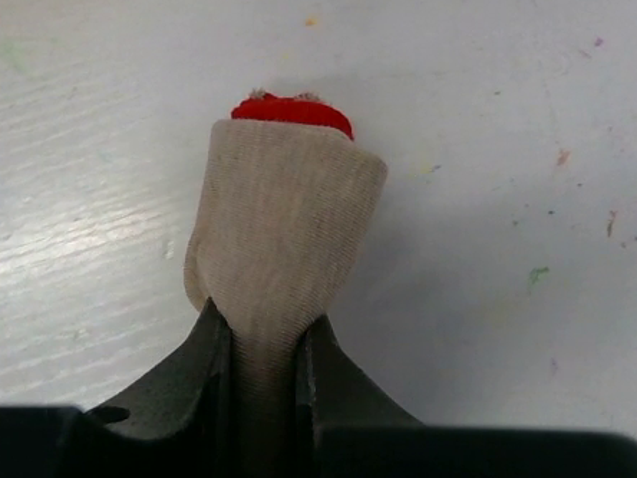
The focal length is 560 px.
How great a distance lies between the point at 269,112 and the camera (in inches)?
5.60

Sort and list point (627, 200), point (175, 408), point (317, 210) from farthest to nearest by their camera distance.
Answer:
point (627, 200), point (317, 210), point (175, 408)

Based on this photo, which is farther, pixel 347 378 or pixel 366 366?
pixel 366 366

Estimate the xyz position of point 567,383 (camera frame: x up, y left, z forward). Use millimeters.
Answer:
(-47, -81, 184)

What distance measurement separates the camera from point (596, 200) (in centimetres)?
18.8

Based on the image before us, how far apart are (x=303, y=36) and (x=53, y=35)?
2.96 inches

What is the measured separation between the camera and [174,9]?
170 millimetres

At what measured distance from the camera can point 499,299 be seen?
0.595 feet

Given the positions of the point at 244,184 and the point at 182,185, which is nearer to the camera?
the point at 244,184

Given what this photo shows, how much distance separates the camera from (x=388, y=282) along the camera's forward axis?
6.93 inches

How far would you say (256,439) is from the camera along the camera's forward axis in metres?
0.115

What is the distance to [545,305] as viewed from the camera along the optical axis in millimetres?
184

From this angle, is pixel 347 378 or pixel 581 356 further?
pixel 581 356

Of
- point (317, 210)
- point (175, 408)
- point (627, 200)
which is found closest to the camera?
point (175, 408)

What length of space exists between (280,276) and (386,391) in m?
0.073

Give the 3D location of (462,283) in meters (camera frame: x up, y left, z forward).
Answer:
(-0.014, -0.046, 0.180)

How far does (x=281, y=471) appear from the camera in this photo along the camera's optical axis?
11.7cm

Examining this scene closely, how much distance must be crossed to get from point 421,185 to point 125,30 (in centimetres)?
10.2

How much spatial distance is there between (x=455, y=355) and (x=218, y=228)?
9.2cm

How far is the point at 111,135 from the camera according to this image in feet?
0.543

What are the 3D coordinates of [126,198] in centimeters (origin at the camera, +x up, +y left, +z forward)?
(1.2, 5.7, 16.6)

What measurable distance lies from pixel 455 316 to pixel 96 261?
0.365 ft
